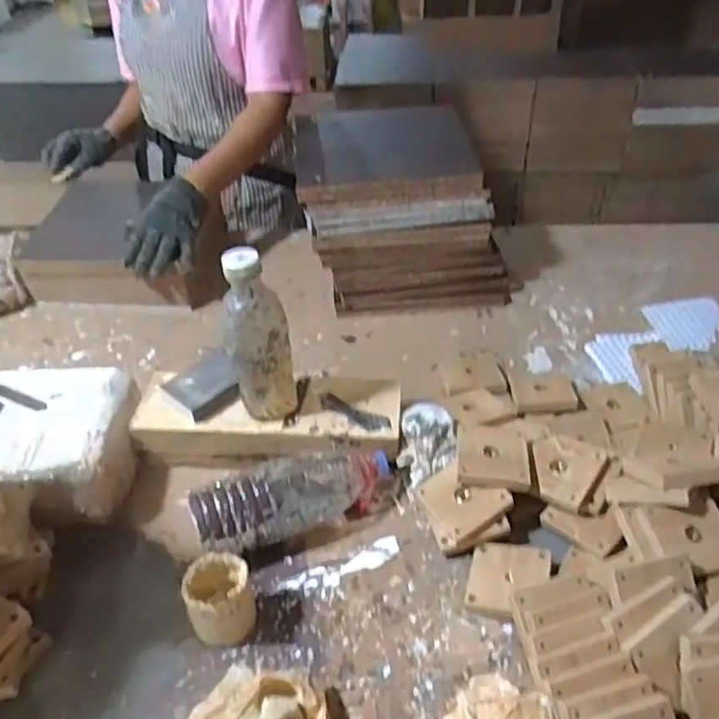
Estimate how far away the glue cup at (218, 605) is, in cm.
64.2
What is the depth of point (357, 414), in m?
0.80
